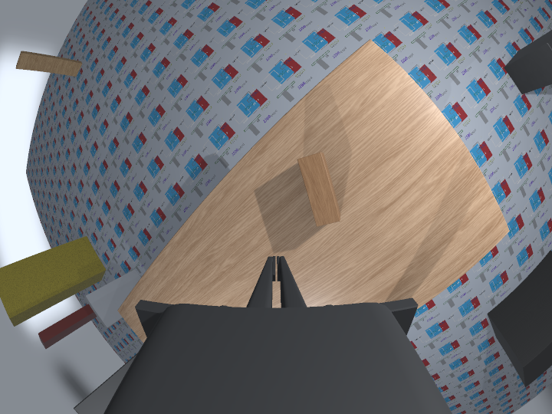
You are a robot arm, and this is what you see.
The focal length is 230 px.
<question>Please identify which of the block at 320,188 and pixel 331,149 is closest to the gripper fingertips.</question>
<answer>the block at 320,188</answer>
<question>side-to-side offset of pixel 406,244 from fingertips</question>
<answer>28.1 cm to the right or so.</answer>
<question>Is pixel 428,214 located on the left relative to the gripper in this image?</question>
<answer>No</answer>
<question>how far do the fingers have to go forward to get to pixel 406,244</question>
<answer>Pixel 406,244 is 28.1 cm ahead.</answer>
